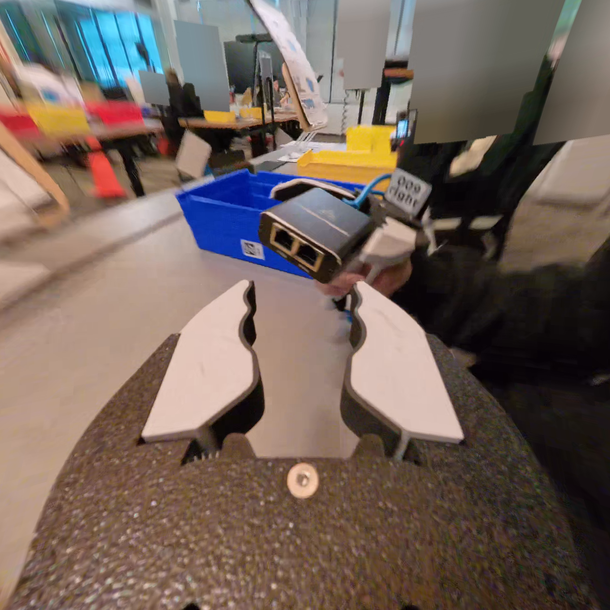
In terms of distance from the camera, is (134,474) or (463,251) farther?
(463,251)

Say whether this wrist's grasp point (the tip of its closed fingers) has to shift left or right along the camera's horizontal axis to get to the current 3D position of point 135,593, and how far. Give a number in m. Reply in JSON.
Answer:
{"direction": "left", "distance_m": 0.024}

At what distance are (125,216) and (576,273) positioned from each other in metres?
0.84

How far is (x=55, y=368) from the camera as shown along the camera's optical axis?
27.5 cm

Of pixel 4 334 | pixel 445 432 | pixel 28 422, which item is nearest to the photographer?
pixel 445 432

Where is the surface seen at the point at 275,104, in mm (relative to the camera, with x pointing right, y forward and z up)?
(-486, 4230, 3321)

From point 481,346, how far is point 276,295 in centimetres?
28.4

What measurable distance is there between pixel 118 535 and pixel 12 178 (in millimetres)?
508

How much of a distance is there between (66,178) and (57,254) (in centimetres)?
448.5

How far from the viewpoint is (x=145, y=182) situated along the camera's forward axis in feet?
11.51

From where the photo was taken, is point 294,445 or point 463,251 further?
point 463,251

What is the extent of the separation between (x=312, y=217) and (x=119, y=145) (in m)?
2.25

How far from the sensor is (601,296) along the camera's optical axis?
0.892 feet

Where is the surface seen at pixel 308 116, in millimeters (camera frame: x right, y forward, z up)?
(14, 1057, 780)

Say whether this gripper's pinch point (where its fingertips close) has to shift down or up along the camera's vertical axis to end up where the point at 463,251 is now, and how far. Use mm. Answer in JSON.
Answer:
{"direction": "up", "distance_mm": 59}

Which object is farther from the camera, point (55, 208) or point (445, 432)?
point (55, 208)

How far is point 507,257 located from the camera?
6.656 ft

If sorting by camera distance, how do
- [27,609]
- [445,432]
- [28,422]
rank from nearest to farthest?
[27,609], [445,432], [28,422]

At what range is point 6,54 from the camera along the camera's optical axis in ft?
12.76

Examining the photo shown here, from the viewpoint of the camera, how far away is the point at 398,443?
6.4 cm

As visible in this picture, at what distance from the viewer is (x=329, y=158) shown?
841mm

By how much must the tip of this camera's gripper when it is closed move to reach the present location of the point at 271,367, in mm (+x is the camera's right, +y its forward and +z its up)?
(-36, 140, -80)

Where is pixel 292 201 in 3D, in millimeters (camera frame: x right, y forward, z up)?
(-7, 149, 60)

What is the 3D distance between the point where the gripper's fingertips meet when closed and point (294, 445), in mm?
153

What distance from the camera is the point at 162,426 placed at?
6.2cm

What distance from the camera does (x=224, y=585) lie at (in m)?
0.04

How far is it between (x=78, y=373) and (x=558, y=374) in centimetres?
54.7
